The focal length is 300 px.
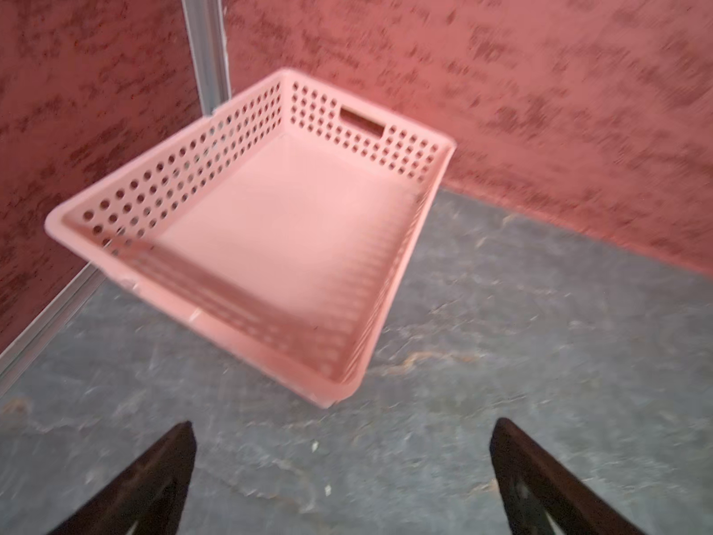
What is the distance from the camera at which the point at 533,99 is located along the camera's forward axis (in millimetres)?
384

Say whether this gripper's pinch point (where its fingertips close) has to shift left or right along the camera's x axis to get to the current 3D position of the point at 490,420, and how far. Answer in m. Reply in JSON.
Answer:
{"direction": "right", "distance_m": 0.129}

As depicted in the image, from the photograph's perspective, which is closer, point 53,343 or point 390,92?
point 53,343

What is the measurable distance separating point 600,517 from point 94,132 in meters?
0.43

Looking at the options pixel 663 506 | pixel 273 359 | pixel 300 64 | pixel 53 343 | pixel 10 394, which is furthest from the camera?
pixel 300 64

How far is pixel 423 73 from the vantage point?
389 millimetres

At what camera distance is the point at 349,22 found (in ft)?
1.20

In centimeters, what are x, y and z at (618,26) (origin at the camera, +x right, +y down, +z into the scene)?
(26.9, -23.2, 32.1)

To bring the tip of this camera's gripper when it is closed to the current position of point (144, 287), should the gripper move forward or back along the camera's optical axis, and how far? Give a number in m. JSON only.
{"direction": "forward", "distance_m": 0.103}

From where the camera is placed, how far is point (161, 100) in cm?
36.9

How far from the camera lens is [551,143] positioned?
0.42 m

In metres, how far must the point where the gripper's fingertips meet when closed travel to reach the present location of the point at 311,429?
0.17

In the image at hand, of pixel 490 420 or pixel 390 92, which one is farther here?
pixel 390 92

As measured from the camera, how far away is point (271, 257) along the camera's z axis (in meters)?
0.33

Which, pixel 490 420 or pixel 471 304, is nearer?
pixel 490 420

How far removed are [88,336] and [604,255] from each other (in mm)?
636

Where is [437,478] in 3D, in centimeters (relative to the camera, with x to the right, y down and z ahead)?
(6.6, 16.1, 25.0)

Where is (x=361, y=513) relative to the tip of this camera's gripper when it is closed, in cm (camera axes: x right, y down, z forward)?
(0.8, 12.1, 13.2)

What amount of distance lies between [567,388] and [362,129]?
375mm

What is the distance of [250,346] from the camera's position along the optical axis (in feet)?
0.63

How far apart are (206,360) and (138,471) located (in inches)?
8.10

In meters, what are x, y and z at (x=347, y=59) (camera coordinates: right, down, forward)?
(-0.013, -0.257, 0.396)

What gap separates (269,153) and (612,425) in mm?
493

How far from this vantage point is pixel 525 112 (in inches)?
15.61

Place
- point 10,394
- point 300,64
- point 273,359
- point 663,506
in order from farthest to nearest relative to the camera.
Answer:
point 300,64, point 663,506, point 10,394, point 273,359

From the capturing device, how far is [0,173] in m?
0.23

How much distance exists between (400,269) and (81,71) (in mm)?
337
